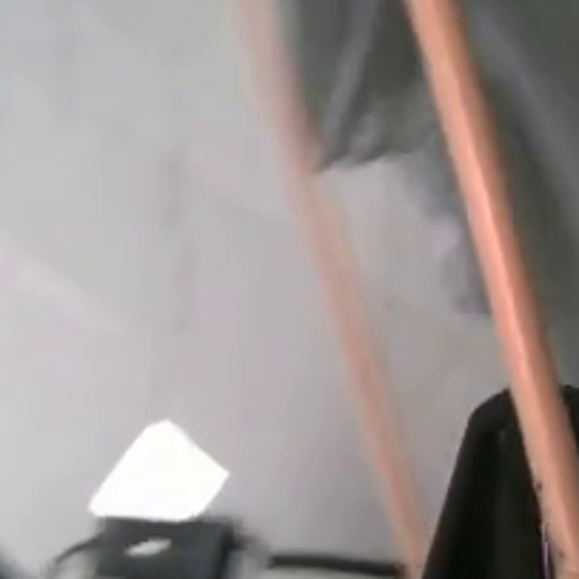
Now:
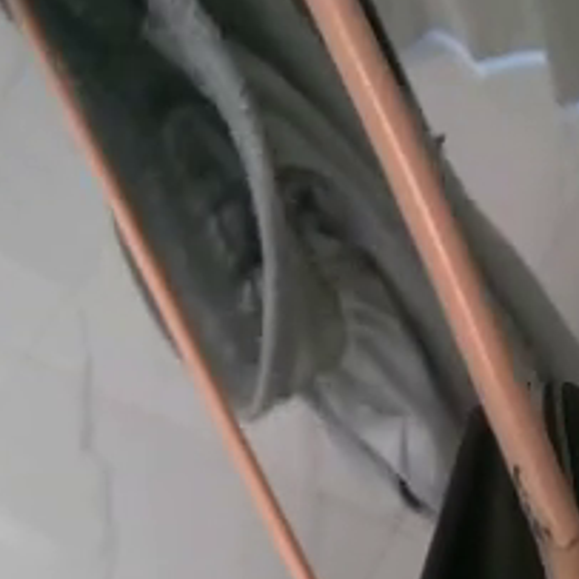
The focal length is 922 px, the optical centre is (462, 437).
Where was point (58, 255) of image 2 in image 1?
[158, 25]
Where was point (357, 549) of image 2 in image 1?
[421, 362]
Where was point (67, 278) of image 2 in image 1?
[164, 50]
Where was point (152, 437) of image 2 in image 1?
[234, 225]
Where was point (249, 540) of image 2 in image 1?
[317, 338]
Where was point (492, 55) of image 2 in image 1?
out of view
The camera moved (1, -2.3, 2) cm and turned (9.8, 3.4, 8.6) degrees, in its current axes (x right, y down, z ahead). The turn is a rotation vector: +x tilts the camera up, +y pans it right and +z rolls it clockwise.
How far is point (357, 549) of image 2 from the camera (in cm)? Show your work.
Match in image 1: (421, 362)
Lens distortion: small
With the camera's turn undone = (421, 362) rotated by (-9.8, -3.4, -8.6) degrees = (367, 531)
Disparity in y = 531 - 549 = -18 px
Pixels from centre = 531 - 437 = 94 px
Depth = (focal length * move down - pixels from centre * move ahead) / disparity = (922 * (-2.3) - 94 * 2) / (-18) = (-2120.6 - 188) / (-18) = -2308.6 / (-18) = 128.3 cm
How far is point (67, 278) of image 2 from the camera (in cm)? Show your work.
Match in image 1: (164, 50)
Lens distortion: small
With the camera's turn undone = (164, 50) rotated by (-9.8, -3.4, -8.6) degrees = (77, 268)
Disparity in x = 77 - 67 = 10 px
Pixels from centre = 77 - 462 = -385 px
Depth = (focal length * move right - pixels from centre * move ahead) / disparity = (922 * 1 - (-385) * 2) / 10 = (922 - (-770)) / 10 = 1692 / 10 = 169.2 cm
